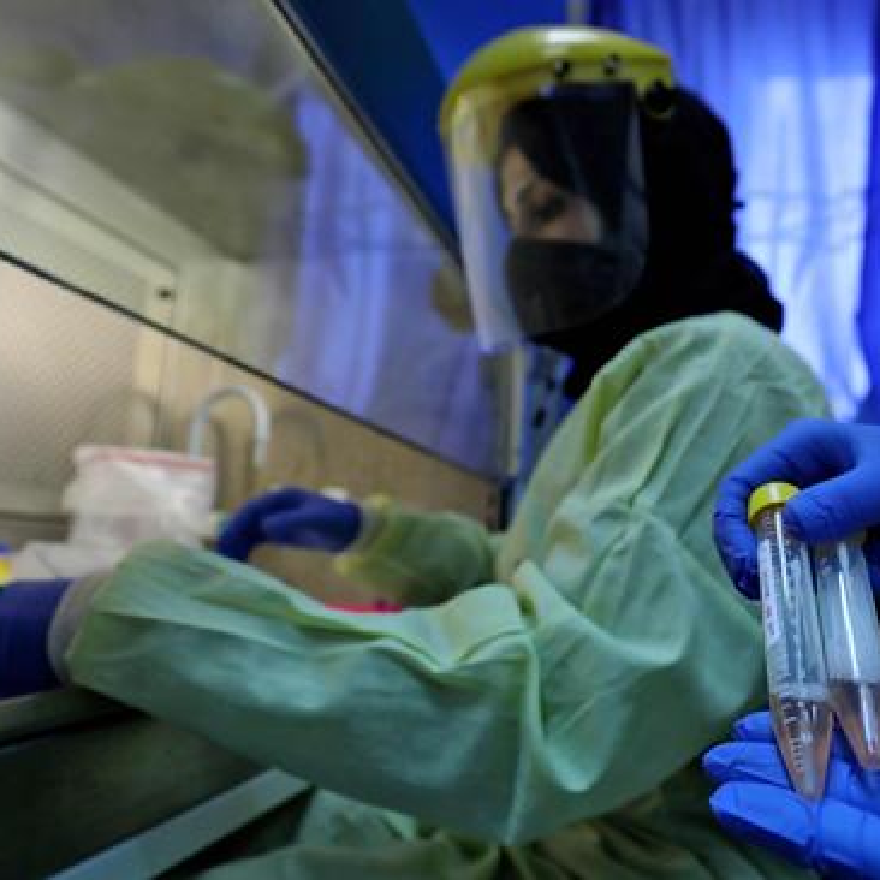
Operator: How much distance separates the camera from the purple glove at [289, 522]? Roughly is fine. Reply in plain English.
Robot: The purple glove at [289, 522] appears at a camera distance of 83cm.
Operator: Which is closest to the camera between the black face mask at [566, 282] and the test tube at [792, 643]? Reply in plain English.
Robot: Of the black face mask at [566, 282] and the test tube at [792, 643], the one in front from the camera's view is the test tube.
Operator: What's the camera depth reading for the white container at [138, 496]? Roughly is fine. Reply in plain English.
Robot: The depth of the white container at [138, 496] is 89cm.
Operator: Seen from the camera, which is farther off, the face shield at [546, 205] or point [51, 39]? Reply in plain English.
Robot: Of the face shield at [546, 205] and point [51, 39], the one with the larger depth is the face shield at [546, 205].
Operator: Depth of point [679, 554] from the viewer? Roughly is fine. Reply in plain English.
Robot: The camera is separated from point [679, 554] by 51cm.
Operator: Give an estimate of the distance between the test tube at [792, 643] and the face shield at [546, 205]. Roughly is fine. Reply in plain English.
Robot: Measured in 3D, the distance from the test tube at [792, 643] to the face shield at [546, 205] is 47cm.
